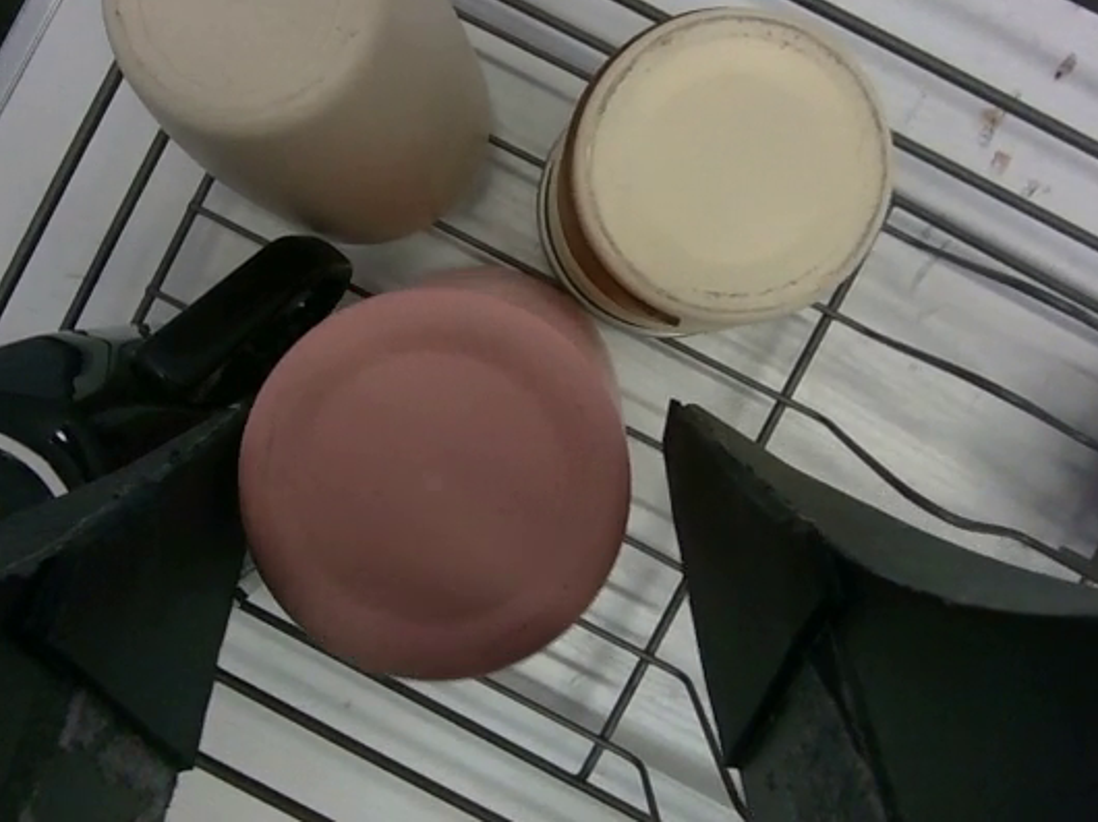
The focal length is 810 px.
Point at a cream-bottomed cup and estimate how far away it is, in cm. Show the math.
Position in the image: (721, 170)
Endpoints: (680, 17), (744, 321)
Size in the image = √((744 − 680)² + (321 − 17)²) = 311 px
Actual size ≈ 6.2 cm
Distance from the camera = focal length × actual size ÷ size in the image = 810 × 6.2 ÷ 311 = 16.1 cm
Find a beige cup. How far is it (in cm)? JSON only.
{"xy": [284, 34], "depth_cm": 14.2}
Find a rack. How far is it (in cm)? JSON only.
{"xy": [925, 226], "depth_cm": 26.7}
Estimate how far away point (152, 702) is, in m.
0.111
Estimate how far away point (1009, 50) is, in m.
0.265
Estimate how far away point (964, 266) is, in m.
0.265
